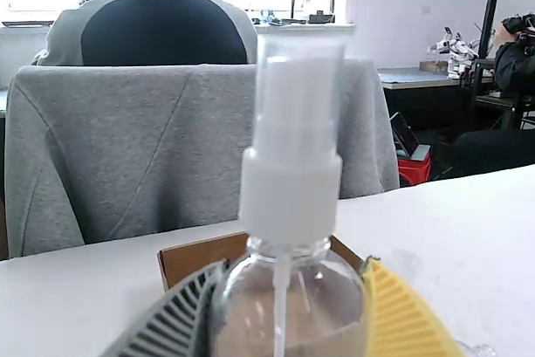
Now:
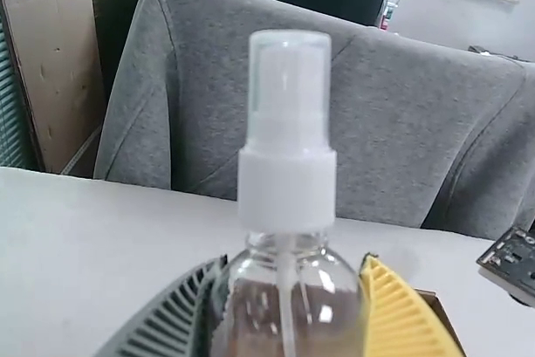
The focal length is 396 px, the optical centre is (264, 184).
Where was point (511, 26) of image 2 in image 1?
[359, 46]
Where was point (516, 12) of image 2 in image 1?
[357, 34]
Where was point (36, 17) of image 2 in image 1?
out of view
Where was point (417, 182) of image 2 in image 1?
hidden
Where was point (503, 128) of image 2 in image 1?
[333, 108]
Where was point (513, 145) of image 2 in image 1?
[346, 117]
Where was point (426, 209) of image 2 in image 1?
hidden
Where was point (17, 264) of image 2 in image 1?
out of view
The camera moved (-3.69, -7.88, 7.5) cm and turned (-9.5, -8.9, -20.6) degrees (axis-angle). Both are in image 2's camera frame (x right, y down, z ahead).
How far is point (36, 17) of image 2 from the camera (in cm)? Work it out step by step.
Same point in image 1: out of view, so can't triangulate
Depth by eye ≈ 87.2 cm
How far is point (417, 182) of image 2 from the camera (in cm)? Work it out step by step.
Same point in image 1: hidden, so can't triangulate
Depth by eye ≈ 46.1 cm
